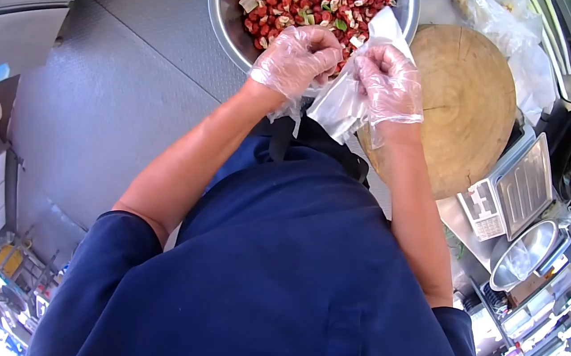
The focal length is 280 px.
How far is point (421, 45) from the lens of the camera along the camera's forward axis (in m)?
0.43

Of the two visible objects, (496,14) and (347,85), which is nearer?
(347,85)

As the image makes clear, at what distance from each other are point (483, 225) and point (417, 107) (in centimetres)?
69.8

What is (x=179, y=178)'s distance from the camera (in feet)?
1.04

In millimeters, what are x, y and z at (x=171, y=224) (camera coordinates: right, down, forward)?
(-155, 64, 348)

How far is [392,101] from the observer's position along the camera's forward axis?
0.925 ft

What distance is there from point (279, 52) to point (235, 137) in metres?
0.12

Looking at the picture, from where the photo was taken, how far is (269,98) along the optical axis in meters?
0.31

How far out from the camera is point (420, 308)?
23.8 centimetres

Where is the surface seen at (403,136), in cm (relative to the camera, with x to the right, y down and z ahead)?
(13.6, -4.7, 29.4)

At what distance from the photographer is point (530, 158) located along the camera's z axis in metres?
0.56

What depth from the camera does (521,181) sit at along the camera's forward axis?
581 mm

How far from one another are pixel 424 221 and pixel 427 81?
1.018 ft

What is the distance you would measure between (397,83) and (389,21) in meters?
0.08

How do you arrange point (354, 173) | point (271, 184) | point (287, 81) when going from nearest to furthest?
point (287, 81)
point (271, 184)
point (354, 173)

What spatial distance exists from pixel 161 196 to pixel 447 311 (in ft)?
1.28

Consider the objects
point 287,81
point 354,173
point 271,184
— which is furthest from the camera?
point 354,173

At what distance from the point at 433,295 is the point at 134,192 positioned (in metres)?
0.42

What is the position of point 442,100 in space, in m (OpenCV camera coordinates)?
(0.328, -0.160, 0.491)

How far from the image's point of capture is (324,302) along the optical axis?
0.698 feet

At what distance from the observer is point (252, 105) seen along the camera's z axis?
0.31 metres

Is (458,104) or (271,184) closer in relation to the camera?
(271,184)
